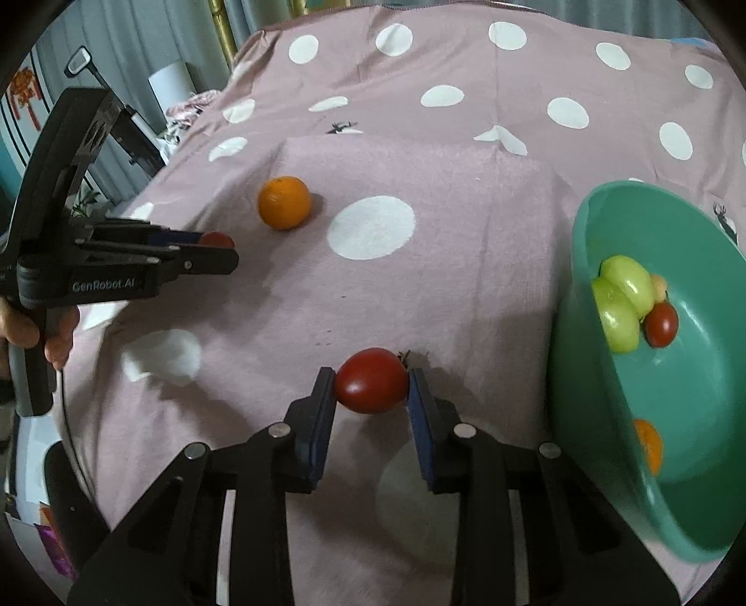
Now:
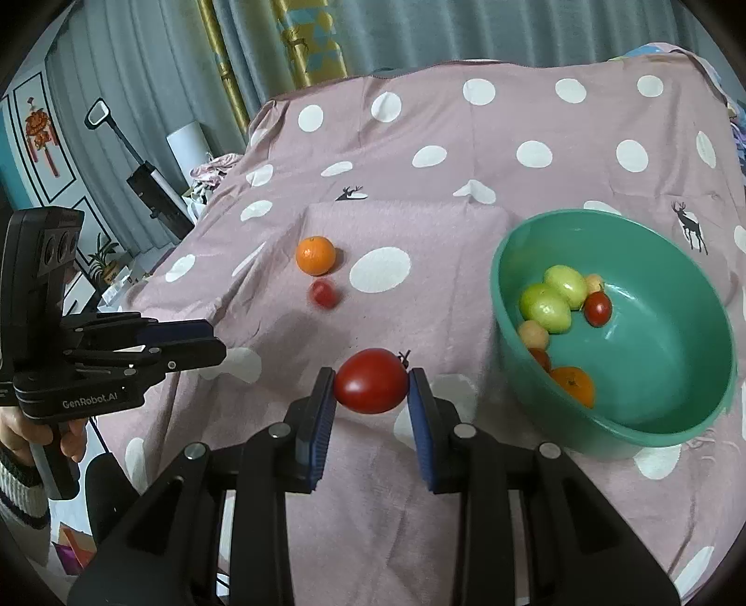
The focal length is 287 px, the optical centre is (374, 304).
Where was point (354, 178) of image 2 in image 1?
[347, 114]
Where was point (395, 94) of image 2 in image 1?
[406, 27]
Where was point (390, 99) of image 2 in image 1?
[400, 31]
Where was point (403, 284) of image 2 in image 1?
[403, 251]
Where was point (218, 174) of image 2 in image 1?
[196, 112]
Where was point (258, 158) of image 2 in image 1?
[239, 92]
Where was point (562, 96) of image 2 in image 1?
[604, 59]
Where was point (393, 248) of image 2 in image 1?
[391, 198]
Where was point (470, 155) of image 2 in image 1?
[492, 101]
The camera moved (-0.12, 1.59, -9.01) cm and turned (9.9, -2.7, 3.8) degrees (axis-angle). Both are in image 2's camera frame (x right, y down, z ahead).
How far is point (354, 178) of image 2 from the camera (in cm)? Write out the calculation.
In image 1: (347, 114)
Lens distortion: too large to triangulate
Estimated depth ≈ 51.2 cm
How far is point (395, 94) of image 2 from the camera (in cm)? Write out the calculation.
In image 1: (406, 27)
Lens distortion: too large to triangulate
Estimated depth ≈ 49.2 cm
